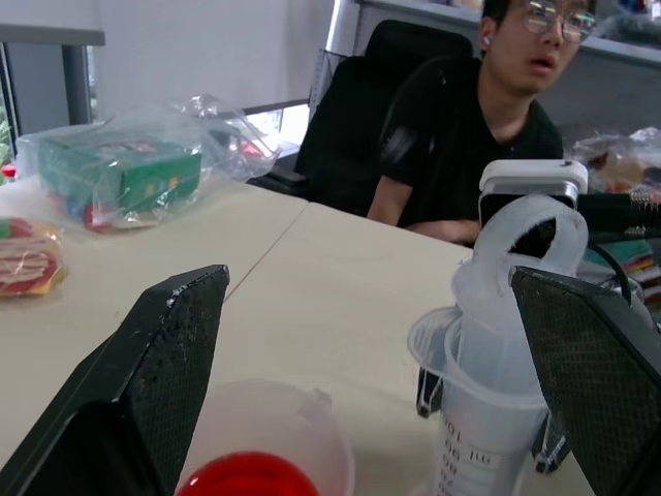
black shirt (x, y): (465, 133)
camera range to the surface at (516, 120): 90.6 cm
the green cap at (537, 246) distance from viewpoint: can't see any green cap
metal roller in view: false
